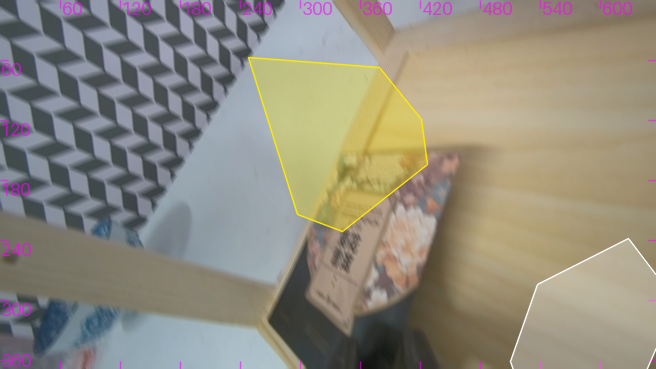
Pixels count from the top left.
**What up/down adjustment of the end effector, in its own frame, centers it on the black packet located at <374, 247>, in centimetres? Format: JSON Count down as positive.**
{"down_cm": -1.3}

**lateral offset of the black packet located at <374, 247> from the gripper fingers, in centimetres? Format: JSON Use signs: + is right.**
{"right_cm": 0.7}

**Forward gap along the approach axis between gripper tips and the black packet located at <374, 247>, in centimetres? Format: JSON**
{"value_cm": 2.7}

